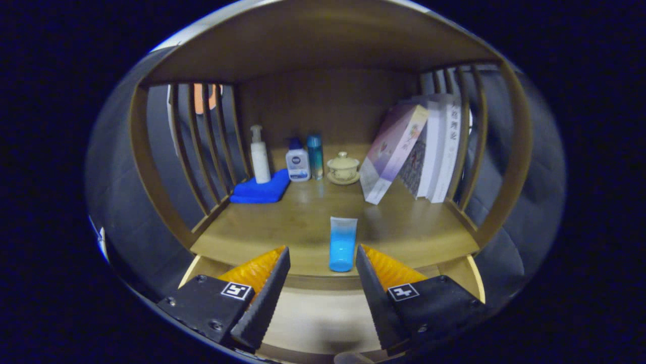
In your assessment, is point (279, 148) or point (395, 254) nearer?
point (395, 254)

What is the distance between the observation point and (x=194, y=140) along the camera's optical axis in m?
0.236

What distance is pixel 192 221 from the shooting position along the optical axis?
81.1cm

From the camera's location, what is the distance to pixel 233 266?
0.636 ft

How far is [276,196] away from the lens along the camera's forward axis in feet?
1.193

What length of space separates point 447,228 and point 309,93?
0.474 m

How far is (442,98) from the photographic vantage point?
0.669 ft

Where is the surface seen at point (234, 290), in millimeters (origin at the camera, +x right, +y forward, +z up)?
(-49, 55, -64)

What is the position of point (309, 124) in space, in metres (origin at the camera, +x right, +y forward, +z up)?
(-0.048, 0.409, 0.185)

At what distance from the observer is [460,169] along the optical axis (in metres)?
0.240

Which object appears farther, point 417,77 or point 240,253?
point 417,77

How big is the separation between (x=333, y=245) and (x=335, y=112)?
1.189ft

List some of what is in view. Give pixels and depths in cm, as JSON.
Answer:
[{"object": "wooden desk", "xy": [282, 228], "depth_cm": 28.0}, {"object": "blue squeeze tube", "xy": [343, 245], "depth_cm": 19.7}]

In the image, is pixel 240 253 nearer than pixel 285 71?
Yes

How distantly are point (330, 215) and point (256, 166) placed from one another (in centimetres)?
26.3

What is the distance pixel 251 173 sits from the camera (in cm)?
47.8

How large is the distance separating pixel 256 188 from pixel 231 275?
1.061ft

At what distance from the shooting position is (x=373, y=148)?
0.409 meters
